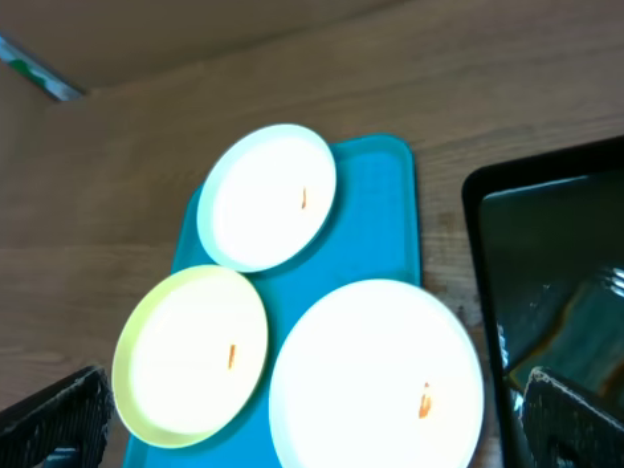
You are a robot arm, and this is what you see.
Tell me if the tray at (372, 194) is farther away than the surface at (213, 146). no
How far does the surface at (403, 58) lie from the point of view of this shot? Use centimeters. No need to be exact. 55 cm
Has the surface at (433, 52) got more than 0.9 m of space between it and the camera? no
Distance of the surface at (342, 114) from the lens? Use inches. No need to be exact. 22 in
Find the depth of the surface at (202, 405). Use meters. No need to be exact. 0.43 m
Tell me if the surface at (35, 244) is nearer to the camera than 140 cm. yes
